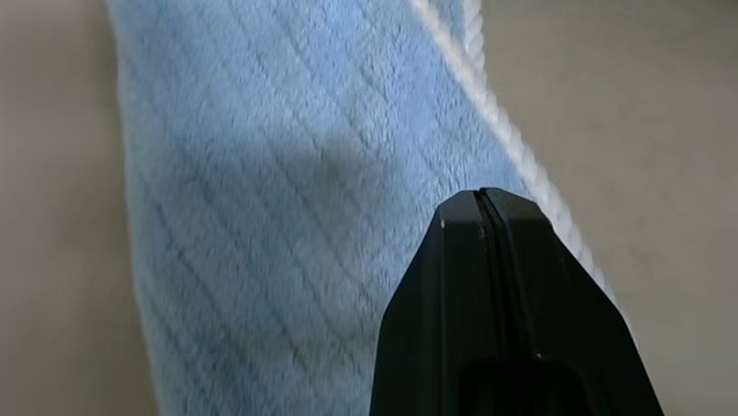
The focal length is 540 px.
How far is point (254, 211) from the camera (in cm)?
13.7
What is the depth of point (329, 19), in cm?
15.8
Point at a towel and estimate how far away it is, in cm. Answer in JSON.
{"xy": [304, 124], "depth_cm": 14.6}
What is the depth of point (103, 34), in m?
0.154
